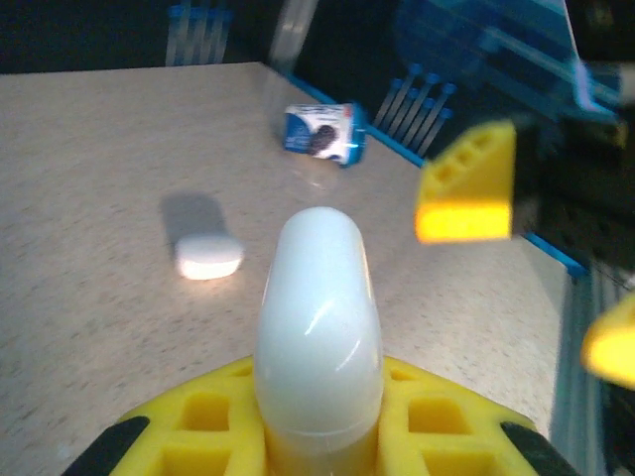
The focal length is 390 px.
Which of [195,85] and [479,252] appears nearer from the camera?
[479,252]

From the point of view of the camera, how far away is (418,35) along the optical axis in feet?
2.256

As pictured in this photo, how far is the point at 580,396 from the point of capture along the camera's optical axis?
1.404ft

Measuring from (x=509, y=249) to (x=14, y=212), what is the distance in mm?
627

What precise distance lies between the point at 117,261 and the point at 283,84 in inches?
21.77

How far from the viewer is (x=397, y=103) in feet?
2.477

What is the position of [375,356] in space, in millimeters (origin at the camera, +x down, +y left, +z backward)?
(19, -9, -61)

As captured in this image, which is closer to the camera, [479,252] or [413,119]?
[479,252]

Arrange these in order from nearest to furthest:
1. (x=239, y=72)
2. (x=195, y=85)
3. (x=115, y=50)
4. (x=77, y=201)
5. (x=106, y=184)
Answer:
1. (x=77, y=201)
2. (x=106, y=184)
3. (x=115, y=50)
4. (x=195, y=85)
5. (x=239, y=72)

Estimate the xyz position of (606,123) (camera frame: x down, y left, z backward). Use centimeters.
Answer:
(-4.9, -12.3, -16.3)

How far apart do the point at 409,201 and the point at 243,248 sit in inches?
12.86

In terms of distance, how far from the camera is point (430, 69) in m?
0.699

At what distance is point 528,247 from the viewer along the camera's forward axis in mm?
636

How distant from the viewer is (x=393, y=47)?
0.719m

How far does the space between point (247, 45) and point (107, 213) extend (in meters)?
0.533

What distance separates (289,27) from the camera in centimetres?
78.4

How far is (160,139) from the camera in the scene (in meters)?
0.477

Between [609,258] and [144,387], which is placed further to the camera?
[144,387]

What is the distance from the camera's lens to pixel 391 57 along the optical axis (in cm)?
72.8

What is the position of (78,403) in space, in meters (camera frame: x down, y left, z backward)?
(0.104, 0.149, -0.239)

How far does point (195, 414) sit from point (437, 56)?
2.455 ft

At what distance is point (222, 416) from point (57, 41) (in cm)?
58.4

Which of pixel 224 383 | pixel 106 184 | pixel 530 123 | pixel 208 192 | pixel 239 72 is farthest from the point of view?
pixel 239 72
